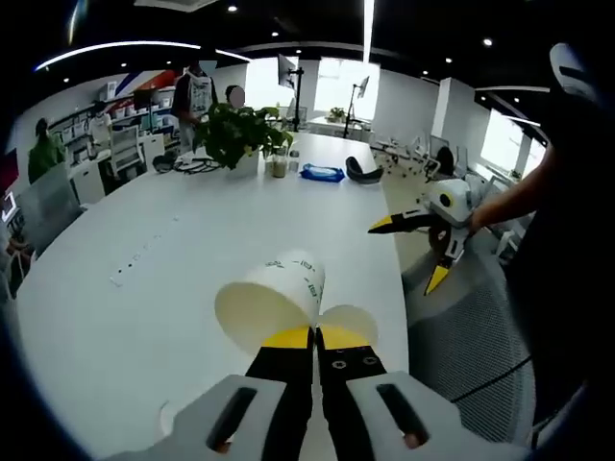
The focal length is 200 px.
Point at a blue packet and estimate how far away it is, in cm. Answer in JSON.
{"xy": [317, 173], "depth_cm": 78.0}
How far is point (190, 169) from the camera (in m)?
0.80
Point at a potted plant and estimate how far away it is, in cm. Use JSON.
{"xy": [233, 134], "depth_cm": 58.0}
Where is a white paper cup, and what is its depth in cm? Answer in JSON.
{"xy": [276, 298], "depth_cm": 10.1}
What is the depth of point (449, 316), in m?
0.29
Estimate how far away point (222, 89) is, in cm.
462.7
